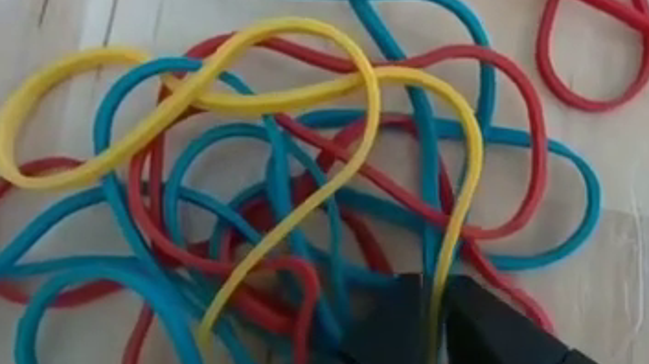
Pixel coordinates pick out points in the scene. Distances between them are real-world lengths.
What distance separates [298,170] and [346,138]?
0.42 inches

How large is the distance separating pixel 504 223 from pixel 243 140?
0.05 m

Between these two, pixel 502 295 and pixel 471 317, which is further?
pixel 502 295

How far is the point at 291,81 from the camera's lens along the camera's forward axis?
0.393ft

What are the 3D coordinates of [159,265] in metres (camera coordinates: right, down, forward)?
(-0.029, 0.015, 0.108)

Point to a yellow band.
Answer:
[363, 146]

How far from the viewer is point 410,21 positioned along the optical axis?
12.2 cm

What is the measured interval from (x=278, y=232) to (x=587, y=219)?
6.0 centimetres

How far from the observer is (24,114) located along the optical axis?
0.385 feet

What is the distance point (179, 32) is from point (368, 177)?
0.05 metres

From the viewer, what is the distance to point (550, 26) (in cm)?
12.2

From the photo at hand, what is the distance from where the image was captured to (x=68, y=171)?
11.1 centimetres

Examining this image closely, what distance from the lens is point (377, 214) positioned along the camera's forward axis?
0.11m

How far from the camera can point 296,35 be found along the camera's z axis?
12.0 centimetres

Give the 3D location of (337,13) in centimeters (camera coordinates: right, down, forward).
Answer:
(0.3, -3.4, 12.2)

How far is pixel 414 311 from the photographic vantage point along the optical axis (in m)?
0.09
